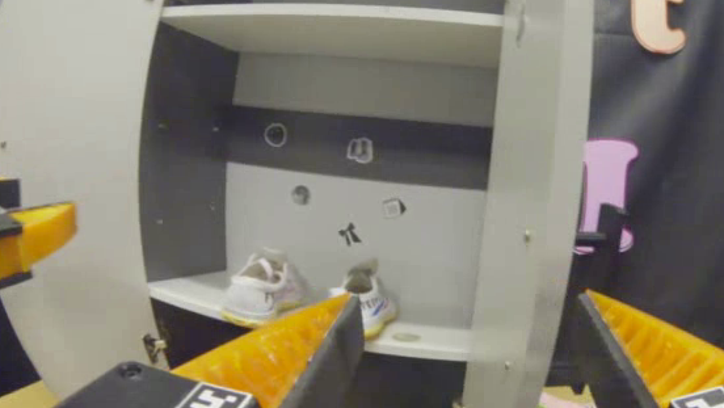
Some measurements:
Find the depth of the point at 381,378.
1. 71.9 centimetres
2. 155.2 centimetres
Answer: 1. 71.9 centimetres
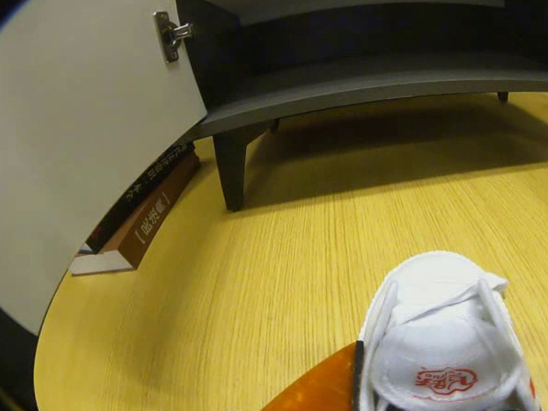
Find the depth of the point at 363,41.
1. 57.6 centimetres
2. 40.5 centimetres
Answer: 2. 40.5 centimetres
